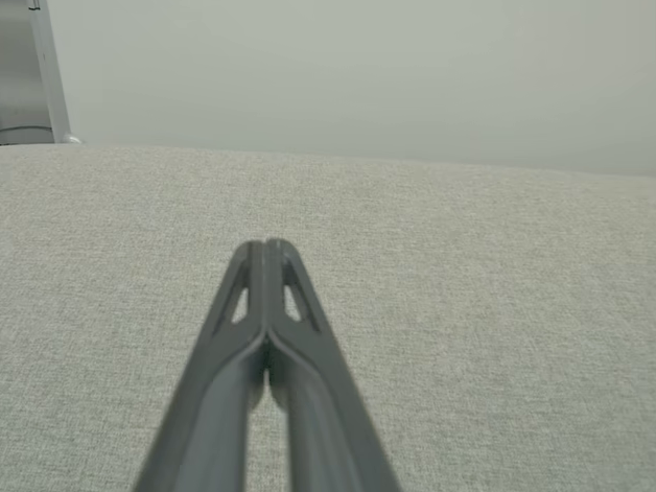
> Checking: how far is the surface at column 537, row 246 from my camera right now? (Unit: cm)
36.4
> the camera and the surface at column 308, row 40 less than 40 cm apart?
No
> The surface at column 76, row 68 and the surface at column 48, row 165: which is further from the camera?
surface at column 76, row 68
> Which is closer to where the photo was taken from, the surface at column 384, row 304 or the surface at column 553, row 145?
surface at column 384, row 304
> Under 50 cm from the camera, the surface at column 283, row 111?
No
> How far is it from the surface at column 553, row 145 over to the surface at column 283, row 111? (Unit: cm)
35.8
